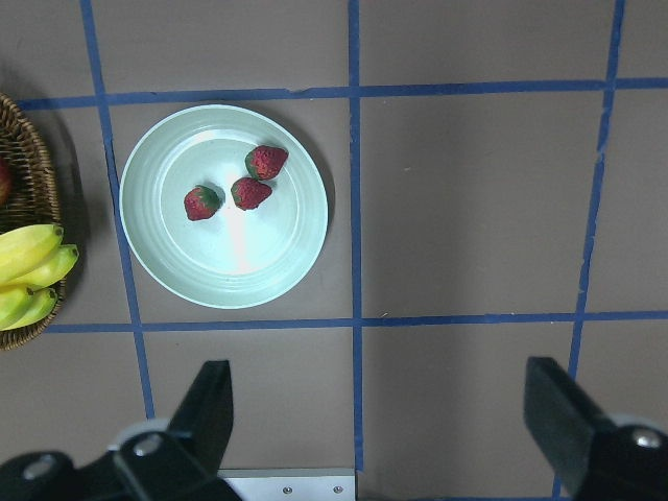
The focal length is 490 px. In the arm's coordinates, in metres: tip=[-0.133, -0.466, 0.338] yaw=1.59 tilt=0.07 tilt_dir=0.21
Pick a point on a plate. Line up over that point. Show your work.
Plate: at (231, 262)
Where the gripper would land: (356, 194)
Offset right in the image ~ -0.129 m
Offset up in the image ~ -0.068 m
Image right, in the arm's axes = (cos(yaw), sin(yaw)) = (cos(1.59), sin(1.59)) = (-0.019, 1.000)
Image up, in the arm's axes = (-sin(yaw), cos(yaw)) = (-1.000, -0.019)
Move = offset right * image right + offset up * image up = -0.129 * (-0.019, 1.000) + (-0.068) * (-1.000, -0.019) = (0.070, -0.128) m
Target = tip + move = (-0.133, -0.466) + (0.070, -0.128) = (-0.063, -0.594) m
Distance to move = sqrt(0.070**2 + (-0.128)**2) = 0.146 m
Lined up to begin with (within 0.02 m)? 0.146 >= 0.02, so no
